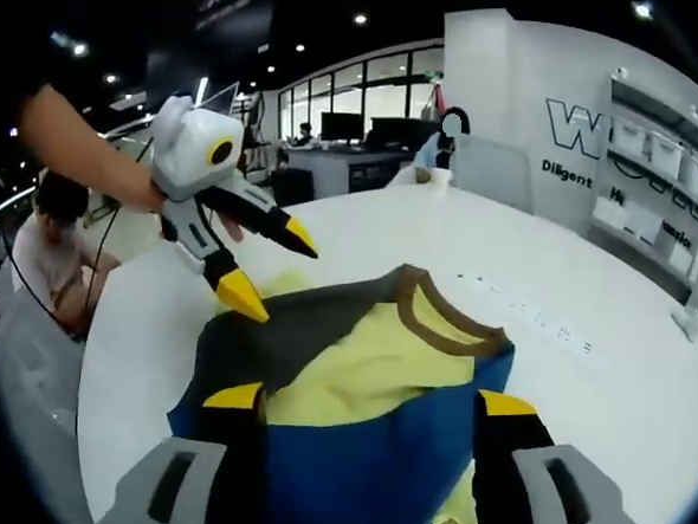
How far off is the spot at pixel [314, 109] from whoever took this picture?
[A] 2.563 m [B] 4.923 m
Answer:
B
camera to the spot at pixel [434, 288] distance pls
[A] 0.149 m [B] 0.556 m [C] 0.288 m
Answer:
C
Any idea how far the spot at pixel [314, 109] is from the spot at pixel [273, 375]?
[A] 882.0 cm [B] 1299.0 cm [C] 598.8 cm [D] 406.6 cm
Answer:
C
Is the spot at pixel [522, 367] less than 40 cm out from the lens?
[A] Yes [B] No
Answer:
A
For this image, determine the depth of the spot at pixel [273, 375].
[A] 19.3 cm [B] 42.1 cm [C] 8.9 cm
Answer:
A
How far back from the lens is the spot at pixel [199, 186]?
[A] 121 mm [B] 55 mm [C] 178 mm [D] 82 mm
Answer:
C
